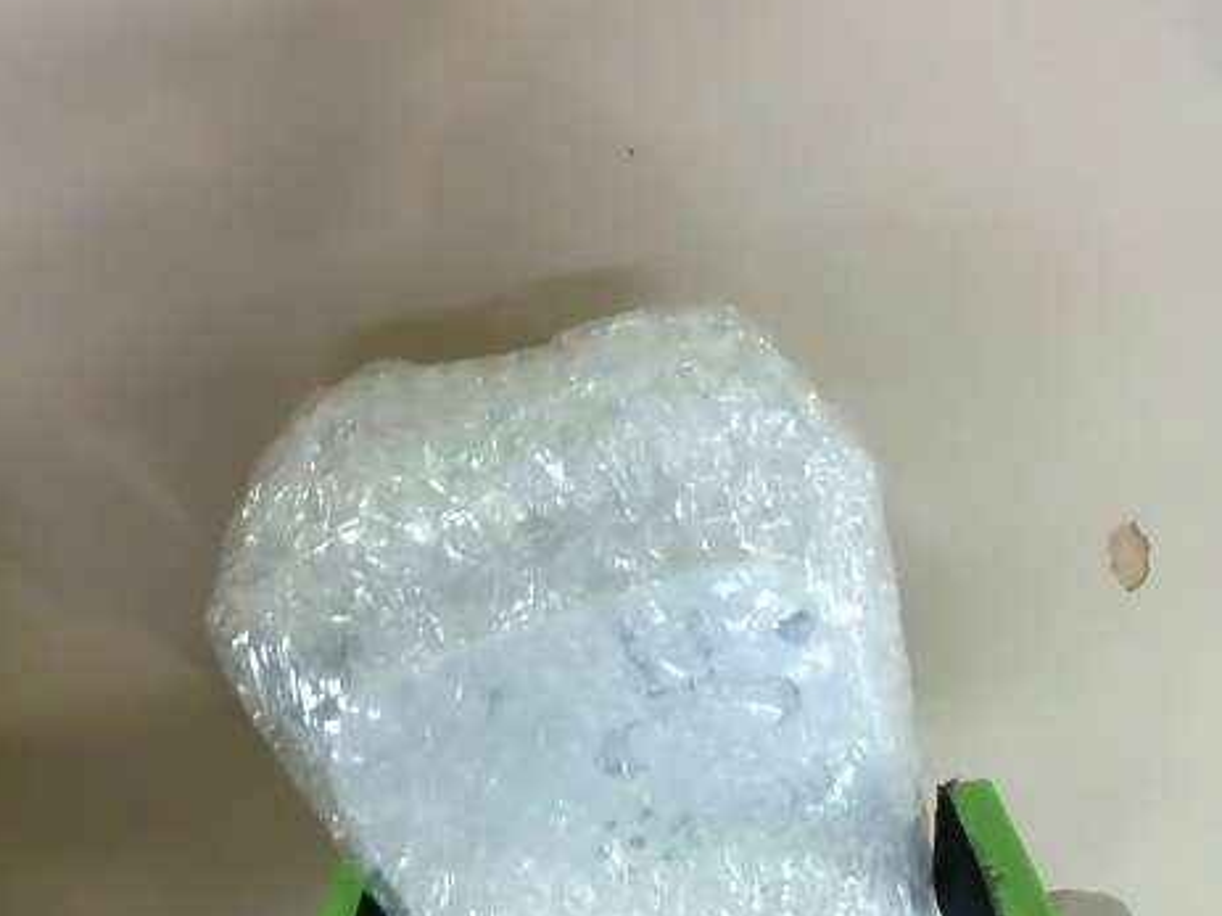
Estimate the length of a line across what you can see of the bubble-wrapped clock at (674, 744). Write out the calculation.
Actual size ≈ 7.8 cm
Opposite edges: (321, 812), (909, 700)
Apparent size = sqrt((909 - 321)^2 + (812 - 700)^2) = 599 px
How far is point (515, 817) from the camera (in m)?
0.117
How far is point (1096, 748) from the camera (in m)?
0.188
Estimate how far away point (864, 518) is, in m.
0.110
